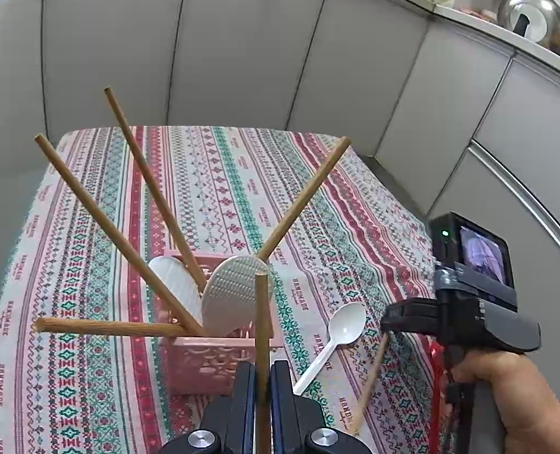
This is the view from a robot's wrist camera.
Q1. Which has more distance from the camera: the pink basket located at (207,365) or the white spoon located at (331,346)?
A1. the white spoon

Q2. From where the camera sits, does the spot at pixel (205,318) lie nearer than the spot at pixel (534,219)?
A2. yes

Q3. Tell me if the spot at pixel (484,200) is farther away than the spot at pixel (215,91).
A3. no

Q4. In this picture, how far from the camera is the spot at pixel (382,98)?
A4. about 117.3 cm

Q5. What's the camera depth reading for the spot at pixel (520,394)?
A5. about 15.8 cm

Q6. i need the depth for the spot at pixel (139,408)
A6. about 23.0 cm

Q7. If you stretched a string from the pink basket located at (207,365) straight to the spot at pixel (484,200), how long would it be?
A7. about 92.5 cm

